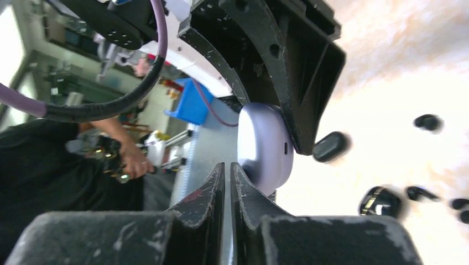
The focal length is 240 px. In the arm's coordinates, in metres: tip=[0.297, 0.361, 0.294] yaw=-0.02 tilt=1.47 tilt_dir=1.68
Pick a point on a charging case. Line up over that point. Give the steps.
Charging case: at (264, 140)
Where the gripper would land: (402, 221)
Gap right in the picture ≈ 0.024 m (as if seen from straight overhead; perspective puts the point's pixel left of the landing spot)
Gap up in the picture ≈ 0.011 m
Picture right, in the arm's axes = (cos(yaw), sin(yaw)) = (cos(-0.02), sin(-0.02)) = (1.000, -0.020)
Picture up, in the arm's axes = (-sin(yaw), cos(yaw)) = (0.020, 1.000)
Move = gap right × picture right + gap up × picture up = 0.024 × (1.000, -0.020) + 0.011 × (0.020, 1.000) = (0.024, 0.011) m
Target = tip + move = (0.297, 0.361) + (0.024, 0.011) = (0.321, 0.372) m
Length of the move = √(0.024² + 0.011²) = 0.026 m
Lined up already (within 0.02 m)? 0.026 ≥ 0.02, so no
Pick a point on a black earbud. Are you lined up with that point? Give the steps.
Black earbud: at (427, 121)
Where the gripper would land: (402, 221)
Gap right in the picture ≈ 0.071 m
Gap up in the picture ≈ 0.109 m
Picture right, in the arm's axes = (cos(yaw), sin(yaw)) = (cos(-0.02), sin(-0.02)) = (1.000, -0.020)
Picture up, in the arm's axes = (-sin(yaw), cos(yaw)) = (0.020, 1.000)
Move = gap right × picture right + gap up × picture up = 0.071 × (1.000, -0.020) + 0.109 × (0.020, 1.000) = (0.073, 0.108) m
Target = tip + move = (0.297, 0.361) + (0.073, 0.108) = (0.370, 0.469) m
Length of the move = √(0.073² + 0.108²) = 0.130 m
Lined up (within 0.02 m)? 0.130 ≥ 0.02, so no
